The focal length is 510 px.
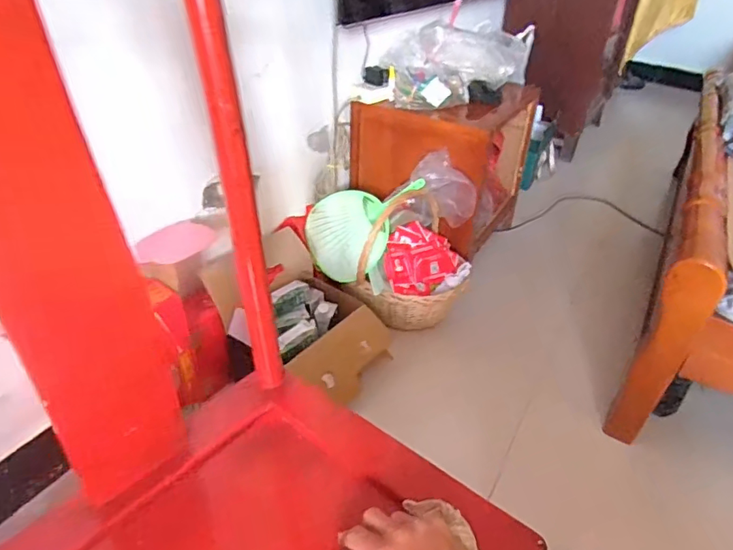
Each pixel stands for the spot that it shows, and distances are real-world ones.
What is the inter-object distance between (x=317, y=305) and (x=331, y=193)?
377 millimetres

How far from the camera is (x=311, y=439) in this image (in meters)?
0.610

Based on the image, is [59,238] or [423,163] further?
[423,163]

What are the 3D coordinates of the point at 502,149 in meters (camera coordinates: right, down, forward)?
(0.469, -0.428, 1.713)

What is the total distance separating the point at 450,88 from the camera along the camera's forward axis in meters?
1.421

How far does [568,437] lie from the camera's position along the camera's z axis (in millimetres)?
1151

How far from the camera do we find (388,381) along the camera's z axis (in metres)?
1.155

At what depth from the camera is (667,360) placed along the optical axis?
961 mm

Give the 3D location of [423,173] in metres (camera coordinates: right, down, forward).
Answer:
(0.159, -0.273, 1.372)

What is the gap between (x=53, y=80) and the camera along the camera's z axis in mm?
412

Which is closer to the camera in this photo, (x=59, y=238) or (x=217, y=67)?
(x=59, y=238)

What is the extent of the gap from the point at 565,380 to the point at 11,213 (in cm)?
115.9

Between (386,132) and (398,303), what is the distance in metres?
0.514

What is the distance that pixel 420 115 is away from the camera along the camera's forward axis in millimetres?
1399

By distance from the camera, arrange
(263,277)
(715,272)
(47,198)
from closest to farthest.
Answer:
(47,198), (263,277), (715,272)

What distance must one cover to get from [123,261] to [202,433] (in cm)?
26.3

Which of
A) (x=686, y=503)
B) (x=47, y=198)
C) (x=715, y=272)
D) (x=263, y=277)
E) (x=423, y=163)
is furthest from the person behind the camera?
(x=423, y=163)

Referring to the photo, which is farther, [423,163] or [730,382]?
[423,163]

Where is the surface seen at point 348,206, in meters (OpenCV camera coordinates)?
(-0.043, -0.189, 1.428)

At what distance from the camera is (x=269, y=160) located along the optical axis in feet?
4.225

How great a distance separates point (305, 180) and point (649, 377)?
38.36 inches

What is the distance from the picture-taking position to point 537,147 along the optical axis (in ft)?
7.031

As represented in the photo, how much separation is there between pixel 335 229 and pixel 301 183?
0.511 feet
